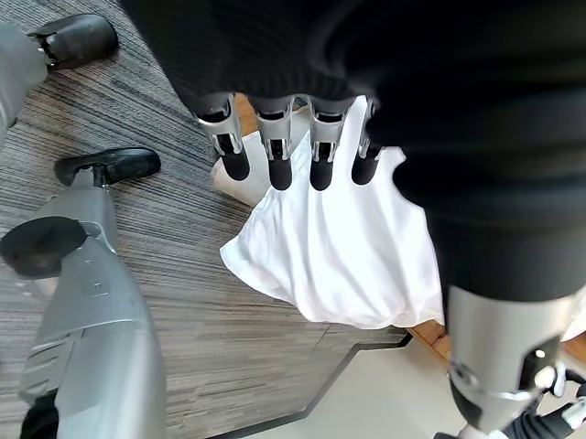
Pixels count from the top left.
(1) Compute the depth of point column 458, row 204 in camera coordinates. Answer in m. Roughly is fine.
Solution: Estimated at 0.06 metres.
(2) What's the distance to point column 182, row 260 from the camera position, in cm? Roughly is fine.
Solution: Somewhere near 77 centimetres.
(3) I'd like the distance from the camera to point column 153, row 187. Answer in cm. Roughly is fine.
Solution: I'd estimate 64 centimetres.
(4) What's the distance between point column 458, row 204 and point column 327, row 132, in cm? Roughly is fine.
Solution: Best guess: 9 centimetres.
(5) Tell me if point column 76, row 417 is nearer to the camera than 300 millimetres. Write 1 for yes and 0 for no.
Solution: 1
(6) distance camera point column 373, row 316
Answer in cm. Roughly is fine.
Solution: Approximately 33 centimetres.
